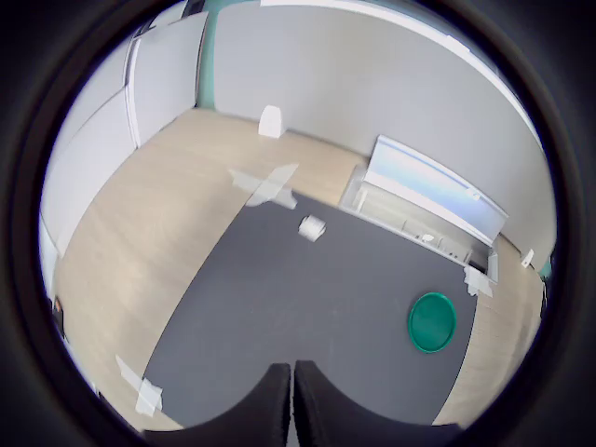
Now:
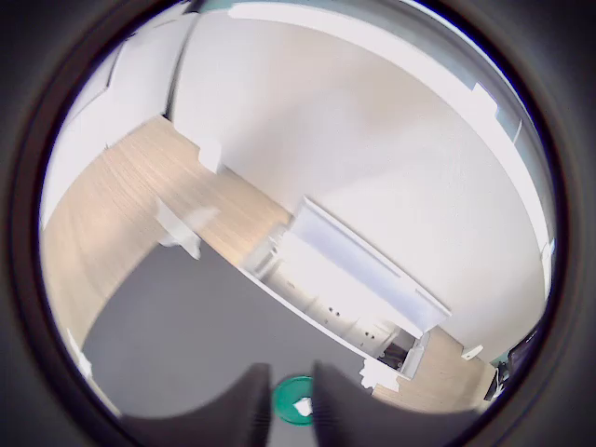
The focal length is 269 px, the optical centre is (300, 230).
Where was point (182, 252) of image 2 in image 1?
[274, 207]
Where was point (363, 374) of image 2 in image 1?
[467, 282]
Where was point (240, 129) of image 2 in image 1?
[301, 90]
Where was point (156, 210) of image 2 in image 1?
[231, 179]
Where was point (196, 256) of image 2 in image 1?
[293, 206]
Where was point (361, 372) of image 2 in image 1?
[465, 281]
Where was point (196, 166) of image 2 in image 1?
[256, 136]
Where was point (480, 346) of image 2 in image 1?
[532, 251]
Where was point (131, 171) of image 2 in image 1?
[183, 156]
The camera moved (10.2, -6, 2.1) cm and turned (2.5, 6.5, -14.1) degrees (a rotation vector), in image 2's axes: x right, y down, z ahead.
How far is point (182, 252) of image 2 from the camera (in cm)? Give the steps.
Same point in image 1: (274, 207)
Lens distortion: too large to triangulate
Estimated depth ≈ 34.3 cm
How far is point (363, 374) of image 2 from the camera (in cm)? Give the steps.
Same point in image 1: (467, 282)
Lens distortion: too large to triangulate
Estimated depth ≈ 32.1 cm
